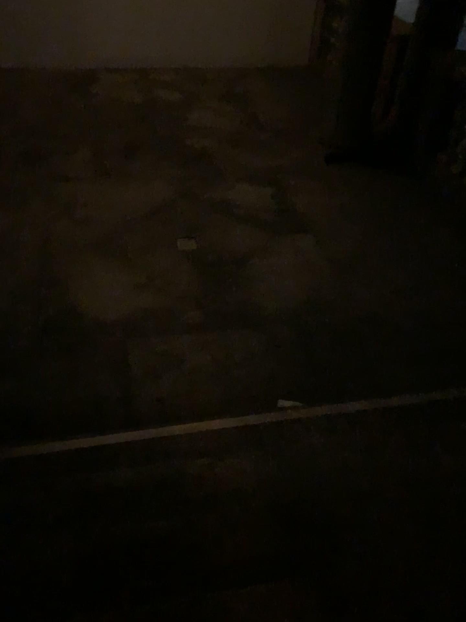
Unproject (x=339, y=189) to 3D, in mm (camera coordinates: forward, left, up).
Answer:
(4629, -972, 1036)

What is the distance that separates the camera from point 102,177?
456 cm

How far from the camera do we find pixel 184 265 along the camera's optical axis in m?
3.62

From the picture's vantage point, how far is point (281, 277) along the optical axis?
3.57m

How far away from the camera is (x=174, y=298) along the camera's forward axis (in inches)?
131

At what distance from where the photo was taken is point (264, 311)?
3.29 metres

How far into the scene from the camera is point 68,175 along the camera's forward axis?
179 inches

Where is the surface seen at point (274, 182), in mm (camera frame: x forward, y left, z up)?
(4668, -384, 1111)

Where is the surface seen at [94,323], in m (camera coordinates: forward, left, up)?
(3.11, 0.83, -0.11)

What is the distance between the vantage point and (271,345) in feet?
10.0

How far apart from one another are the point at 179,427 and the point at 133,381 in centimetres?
46

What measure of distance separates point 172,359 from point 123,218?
159 cm

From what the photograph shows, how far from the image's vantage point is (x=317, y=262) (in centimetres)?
374

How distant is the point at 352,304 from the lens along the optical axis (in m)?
3.40

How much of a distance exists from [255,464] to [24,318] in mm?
1787
